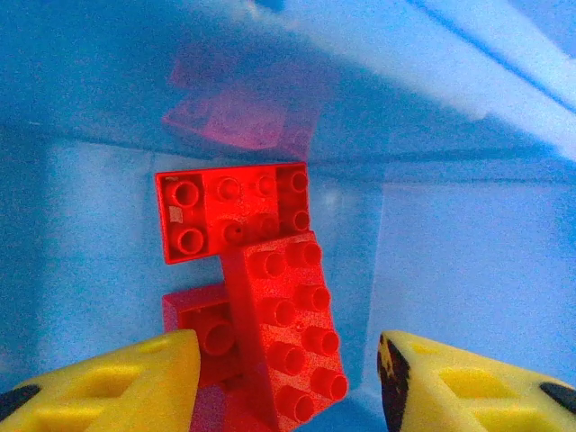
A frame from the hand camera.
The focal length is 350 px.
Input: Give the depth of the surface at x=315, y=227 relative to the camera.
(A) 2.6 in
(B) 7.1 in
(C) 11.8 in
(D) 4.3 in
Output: B
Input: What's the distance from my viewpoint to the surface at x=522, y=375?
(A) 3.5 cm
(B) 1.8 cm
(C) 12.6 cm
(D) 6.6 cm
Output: D
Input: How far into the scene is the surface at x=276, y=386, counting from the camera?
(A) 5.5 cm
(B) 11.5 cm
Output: B
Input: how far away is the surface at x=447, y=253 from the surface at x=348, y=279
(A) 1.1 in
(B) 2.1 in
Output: B
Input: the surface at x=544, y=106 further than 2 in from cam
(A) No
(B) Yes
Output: B
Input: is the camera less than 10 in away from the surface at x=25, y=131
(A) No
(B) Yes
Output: B
